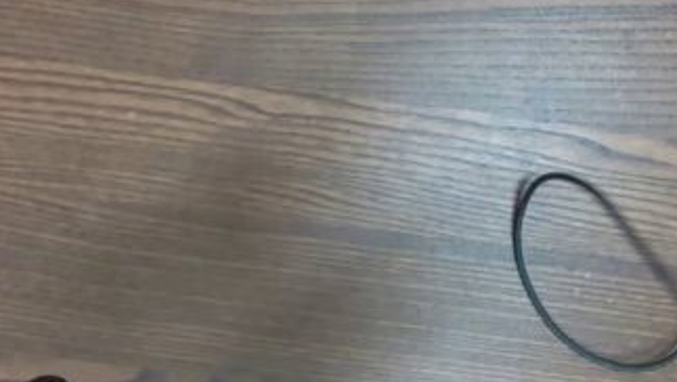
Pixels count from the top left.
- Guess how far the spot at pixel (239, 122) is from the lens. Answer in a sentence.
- The image puts the spot at pixel (239, 122) at a depth of 39.1 cm.
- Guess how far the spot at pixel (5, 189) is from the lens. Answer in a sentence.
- The image puts the spot at pixel (5, 189) at a depth of 39.9 cm.
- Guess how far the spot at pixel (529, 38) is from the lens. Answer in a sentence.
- The image puts the spot at pixel (529, 38) at a depth of 38.2 cm.
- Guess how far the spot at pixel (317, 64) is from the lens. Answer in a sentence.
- The image puts the spot at pixel (317, 64) at a depth of 38.8 cm.
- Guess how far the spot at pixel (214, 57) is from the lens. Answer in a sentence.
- The image puts the spot at pixel (214, 57) at a depth of 39.1 cm.
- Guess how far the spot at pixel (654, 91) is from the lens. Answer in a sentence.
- The image puts the spot at pixel (654, 91) at a depth of 37.9 cm.
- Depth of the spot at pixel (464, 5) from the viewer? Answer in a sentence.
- The spot at pixel (464, 5) is at a depth of 38.3 cm.
